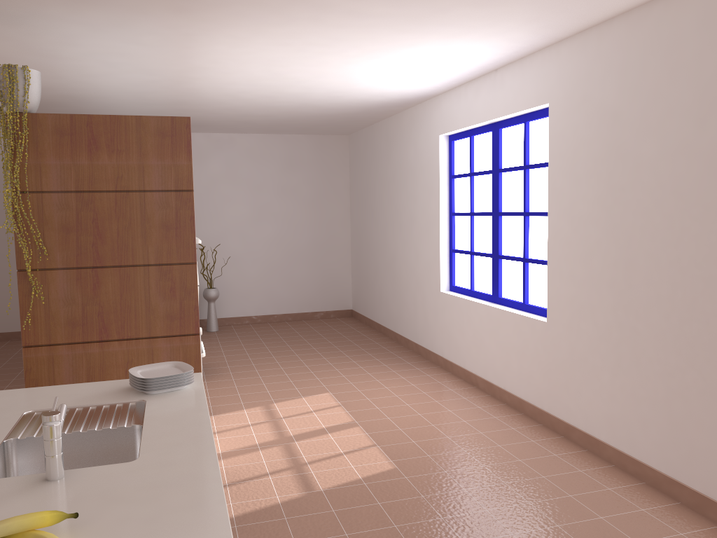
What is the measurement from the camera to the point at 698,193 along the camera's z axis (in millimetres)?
2908

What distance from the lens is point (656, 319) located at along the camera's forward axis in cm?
320

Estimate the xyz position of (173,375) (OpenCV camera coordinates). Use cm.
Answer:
(-71, 41, 238)

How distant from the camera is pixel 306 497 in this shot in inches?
127

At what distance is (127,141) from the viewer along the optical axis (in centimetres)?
330

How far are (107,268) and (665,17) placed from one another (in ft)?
10.2

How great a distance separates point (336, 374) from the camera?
5.63m

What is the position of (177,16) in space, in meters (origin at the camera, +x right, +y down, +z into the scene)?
(-0.94, -1.31, 3.23)

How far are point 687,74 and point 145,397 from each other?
2802mm

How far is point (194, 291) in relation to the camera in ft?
11.4

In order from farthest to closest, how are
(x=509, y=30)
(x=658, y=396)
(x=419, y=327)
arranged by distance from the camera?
1. (x=419, y=327)
2. (x=509, y=30)
3. (x=658, y=396)

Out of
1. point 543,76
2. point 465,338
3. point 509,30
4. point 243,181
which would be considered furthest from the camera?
point 243,181

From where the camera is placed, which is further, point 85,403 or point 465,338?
point 465,338

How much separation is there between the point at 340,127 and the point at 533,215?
384 cm

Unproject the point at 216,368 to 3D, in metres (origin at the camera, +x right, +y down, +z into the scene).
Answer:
(-1.36, 0.95, 5.94)

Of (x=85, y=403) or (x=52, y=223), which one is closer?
(x=85, y=403)

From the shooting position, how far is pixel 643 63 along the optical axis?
3.21 m

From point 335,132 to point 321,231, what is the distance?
1.33 m

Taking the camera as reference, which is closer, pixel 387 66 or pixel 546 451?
pixel 546 451

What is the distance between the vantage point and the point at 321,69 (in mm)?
4512

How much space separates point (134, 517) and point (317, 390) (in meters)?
3.77

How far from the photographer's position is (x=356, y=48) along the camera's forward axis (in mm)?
3943

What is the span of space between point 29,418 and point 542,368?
3.18 m
